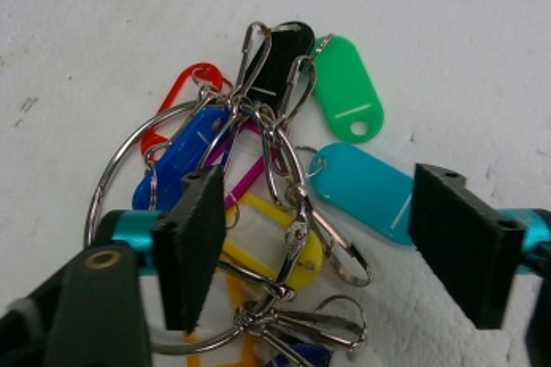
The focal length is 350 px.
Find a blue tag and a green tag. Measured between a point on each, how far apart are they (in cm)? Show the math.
Blue tag: at (356, 181), depth ≈ 11.8 cm
Green tag: at (345, 88), depth ≈ 13.1 cm
Offset in the image plane ≈ 3.5 cm
Depth offset = 13.1 - 11.8 = 1.3 cm
Distance = √(offset in the image plane² + depth offset²) = √(3.5² + 1.3²) = 3.7 cm
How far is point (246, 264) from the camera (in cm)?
11.6
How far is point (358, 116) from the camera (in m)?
0.129
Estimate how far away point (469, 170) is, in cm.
12.3
